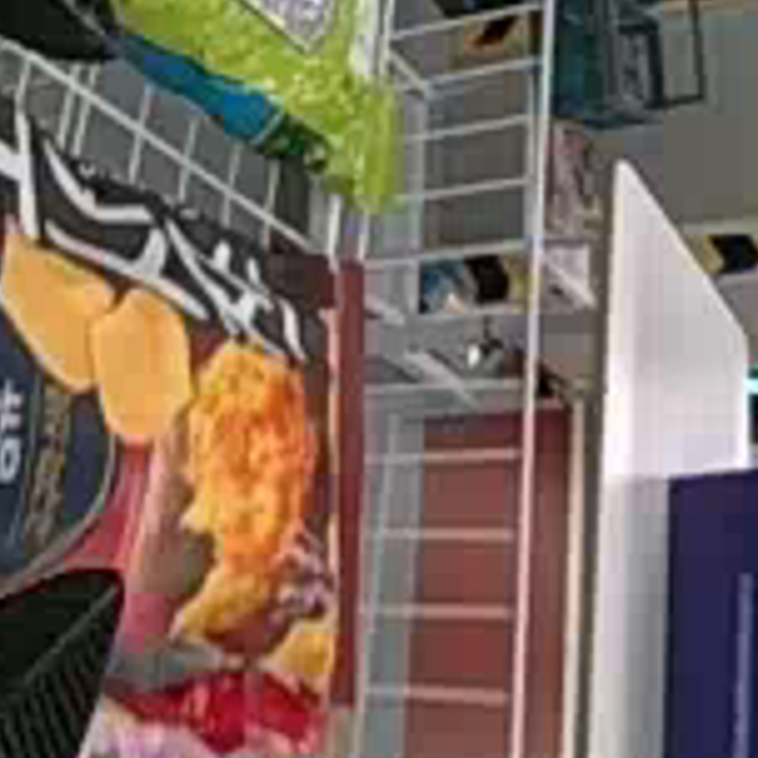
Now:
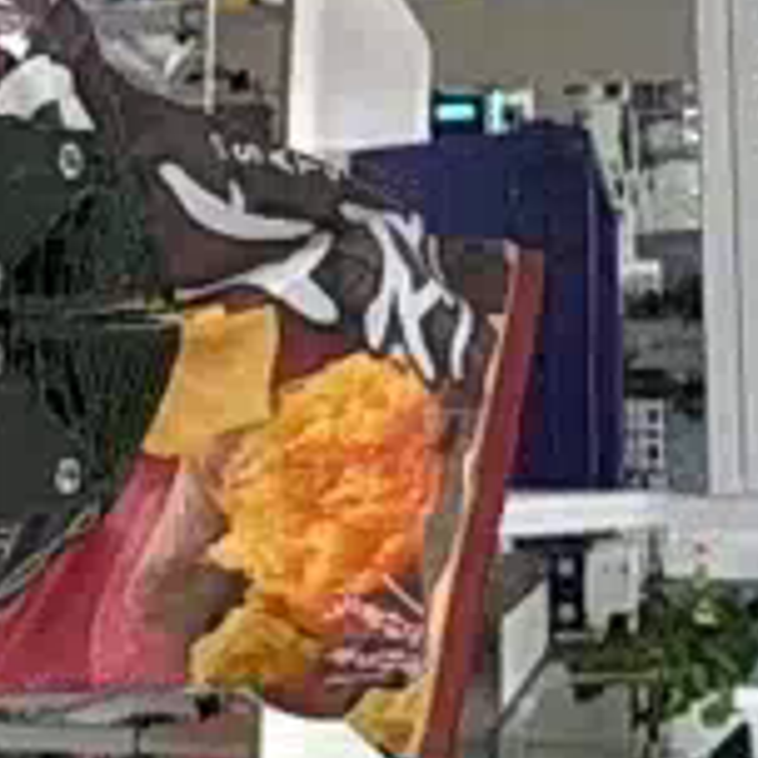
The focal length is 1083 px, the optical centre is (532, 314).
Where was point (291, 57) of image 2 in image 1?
[606, 375]
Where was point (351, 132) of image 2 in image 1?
[670, 453]
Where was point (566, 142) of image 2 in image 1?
out of view
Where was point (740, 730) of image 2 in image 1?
out of view
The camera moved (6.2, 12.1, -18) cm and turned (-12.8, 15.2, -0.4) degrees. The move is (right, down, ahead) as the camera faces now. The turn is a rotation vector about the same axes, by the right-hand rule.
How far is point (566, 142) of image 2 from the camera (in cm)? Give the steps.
Same point in image 1: out of view, so can't triangulate
Depth by eye ≈ 131.2 cm
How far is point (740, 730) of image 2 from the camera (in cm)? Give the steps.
Same point in image 1: out of view, so can't triangulate
Depth by eye ≈ 569.2 cm
